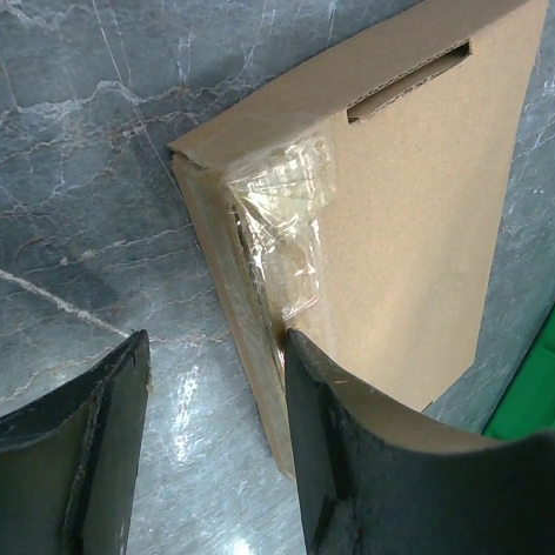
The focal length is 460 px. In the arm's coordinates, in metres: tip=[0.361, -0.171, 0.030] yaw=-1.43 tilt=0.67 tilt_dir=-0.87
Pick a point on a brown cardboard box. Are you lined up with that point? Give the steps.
Brown cardboard box: pixel (345, 193)
Going straight down, the gripper lands at: (180, 311)
Offset right in the picture ≈ 0.037 m
Offset up in the picture ≈ 0.047 m
Picture right, in the arm's axes = (cos(yaw), sin(yaw)) = (cos(-1.43), sin(-1.43)) = (0.140, -0.990)
Picture up, in the arm's axes = (-sin(yaw), cos(yaw)) = (0.990, 0.140)
Move = offset right * picture right + offset up * picture up = 0.037 * (0.140, -0.990) + 0.047 * (0.990, 0.140) = (0.052, -0.030) m
Target = tip + move = (0.361, -0.171) + (0.052, -0.030) = (0.413, -0.201) m
Length of the move = sqrt(0.052^2 + (-0.030)^2) = 0.060 m
Lined up (within 0.02 m)? 0.060 >= 0.02, so no
